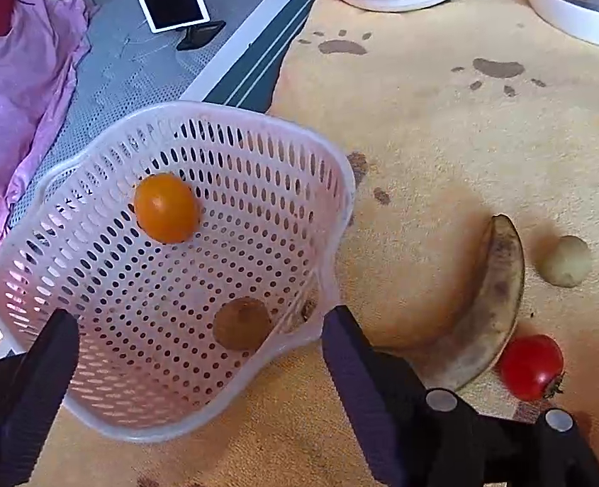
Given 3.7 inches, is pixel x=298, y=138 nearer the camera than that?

nope

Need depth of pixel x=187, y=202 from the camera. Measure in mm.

Roughly 259 millimeters.

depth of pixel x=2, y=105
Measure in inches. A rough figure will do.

39 inches, roughly.

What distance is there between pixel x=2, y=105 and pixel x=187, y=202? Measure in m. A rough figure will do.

I'd say 1.12 meters.

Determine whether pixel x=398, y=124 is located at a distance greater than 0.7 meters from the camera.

nope

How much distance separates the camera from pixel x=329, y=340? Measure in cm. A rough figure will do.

Close to 11 centimeters.

